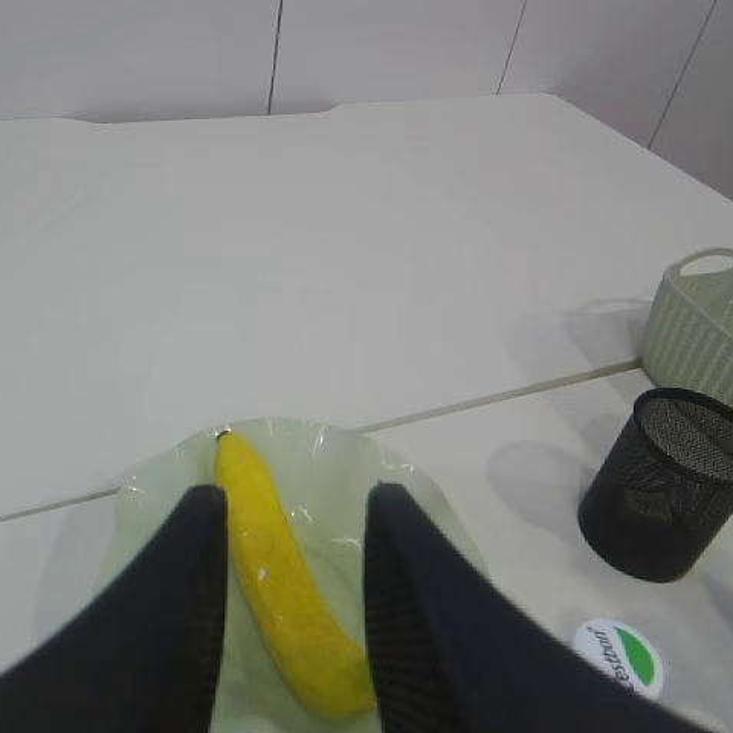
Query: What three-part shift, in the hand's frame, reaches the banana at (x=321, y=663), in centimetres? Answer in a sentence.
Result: The fingertips will meet the banana after a gripper-frame move of 1.5 cm right, 21.8 cm down and 19.9 cm forward.
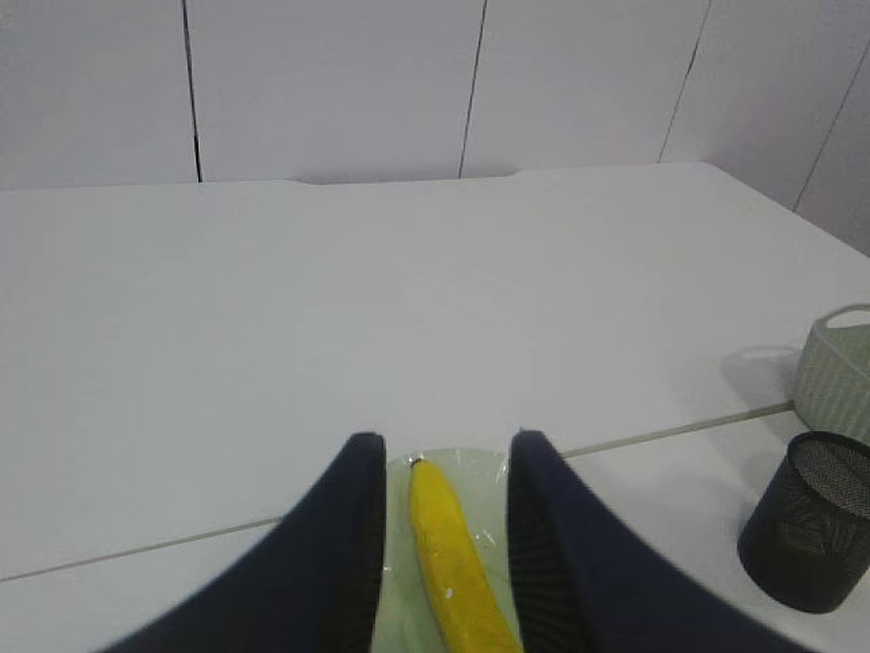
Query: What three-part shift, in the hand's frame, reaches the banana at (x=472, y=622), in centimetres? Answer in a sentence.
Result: The fingertips will meet the banana after a gripper-frame move of 1.8 cm right, 25.7 cm down and 21.4 cm forward.
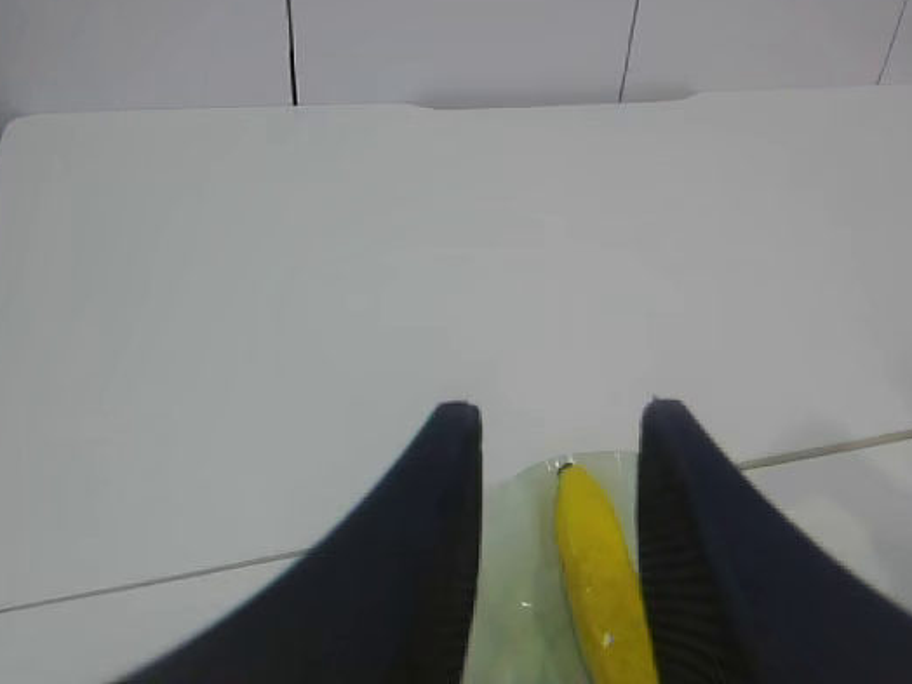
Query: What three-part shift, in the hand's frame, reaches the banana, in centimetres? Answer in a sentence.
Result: The fingertips will meet the banana after a gripper-frame move of 2.4 cm right, 25.3 cm down and 25.2 cm forward.
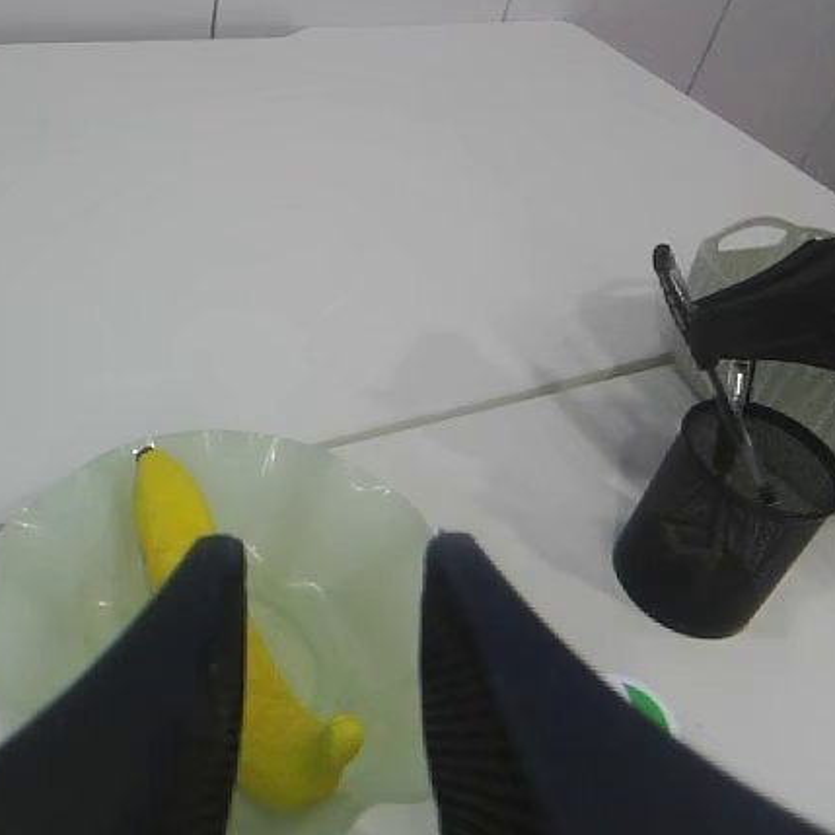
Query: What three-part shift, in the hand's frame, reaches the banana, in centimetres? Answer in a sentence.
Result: The fingertips will meet the banana after a gripper-frame move of 1.4 cm left, 20.4 cm down and 18.9 cm forward.
